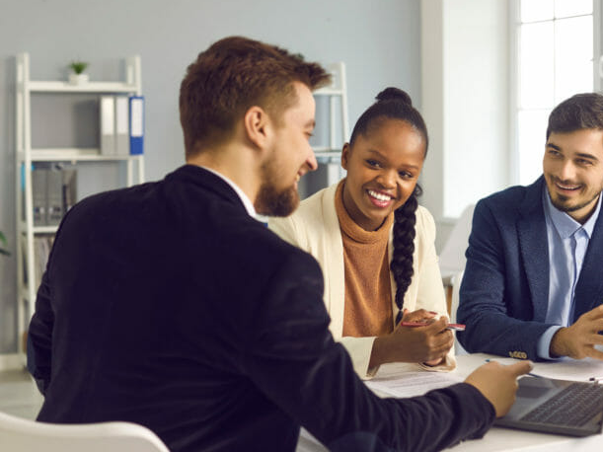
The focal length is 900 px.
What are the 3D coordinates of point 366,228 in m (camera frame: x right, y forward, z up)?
(0.15, 2.05, -0.01)

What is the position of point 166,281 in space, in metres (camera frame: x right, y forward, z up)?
(-0.17, 1.16, -0.07)

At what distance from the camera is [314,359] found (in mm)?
1108

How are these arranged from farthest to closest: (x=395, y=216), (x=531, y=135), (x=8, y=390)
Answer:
(x=531, y=135), (x=8, y=390), (x=395, y=216)

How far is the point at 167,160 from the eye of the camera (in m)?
5.14

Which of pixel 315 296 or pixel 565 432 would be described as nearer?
pixel 315 296

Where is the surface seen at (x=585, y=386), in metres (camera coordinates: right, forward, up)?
(0.51, 1.61, -0.29)

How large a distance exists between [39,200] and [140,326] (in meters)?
3.74

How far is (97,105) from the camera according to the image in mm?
4949

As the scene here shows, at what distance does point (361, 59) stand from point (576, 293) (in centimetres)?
365

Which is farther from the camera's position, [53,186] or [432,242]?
[53,186]

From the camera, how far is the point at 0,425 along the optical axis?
1048mm

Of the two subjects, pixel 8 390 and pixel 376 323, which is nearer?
pixel 376 323

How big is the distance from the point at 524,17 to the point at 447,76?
60 cm

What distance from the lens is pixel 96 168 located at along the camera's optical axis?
16.4 ft

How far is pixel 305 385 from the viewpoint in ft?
3.64

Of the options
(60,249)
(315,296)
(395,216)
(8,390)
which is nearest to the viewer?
(315,296)

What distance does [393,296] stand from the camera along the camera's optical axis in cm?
205

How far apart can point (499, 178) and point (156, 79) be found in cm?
228

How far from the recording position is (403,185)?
6.49ft

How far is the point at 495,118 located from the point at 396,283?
12.9ft

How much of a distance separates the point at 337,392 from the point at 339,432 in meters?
0.06

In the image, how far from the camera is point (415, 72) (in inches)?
227
